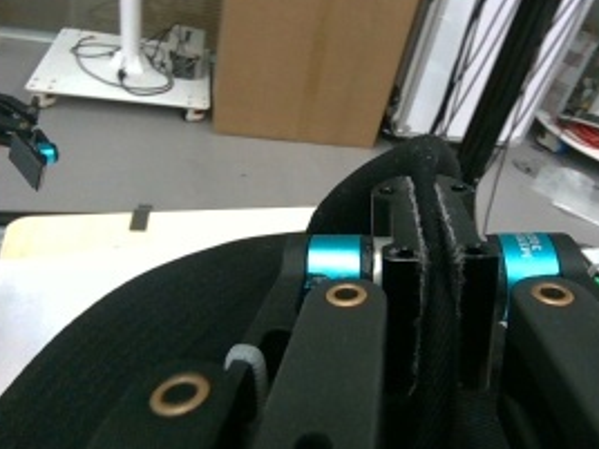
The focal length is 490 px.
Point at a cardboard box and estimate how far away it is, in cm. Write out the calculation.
Location: (327, 32)
Endpoints: (222, 25), (402, 44)
Apparent size = sqrt((402 - 222)**2 + (44 - 25)**2) = 181 px
Physical size ~ 72.4 cm
Depth = focal length * physical size / apparent size = 490 * 72.4 / 181 = 196.0 cm
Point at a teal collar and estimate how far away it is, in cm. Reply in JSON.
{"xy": [530, 246], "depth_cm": 8.3}
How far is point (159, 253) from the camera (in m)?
0.611
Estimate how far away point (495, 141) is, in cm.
153.5
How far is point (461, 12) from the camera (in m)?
1.984
